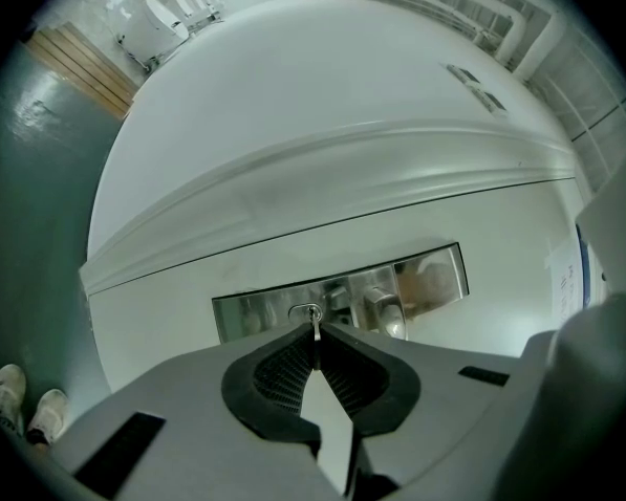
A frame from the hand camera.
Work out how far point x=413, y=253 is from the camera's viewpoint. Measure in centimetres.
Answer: Somewhere near 16 cm.
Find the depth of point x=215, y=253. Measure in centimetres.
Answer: Depth: 20 cm.
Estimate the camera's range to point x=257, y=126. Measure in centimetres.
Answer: Roughly 20 cm.
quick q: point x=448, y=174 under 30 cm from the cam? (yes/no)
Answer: Yes.
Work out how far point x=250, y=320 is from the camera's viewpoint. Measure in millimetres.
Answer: 178 mm or so.
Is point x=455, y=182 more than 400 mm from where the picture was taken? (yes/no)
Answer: No.
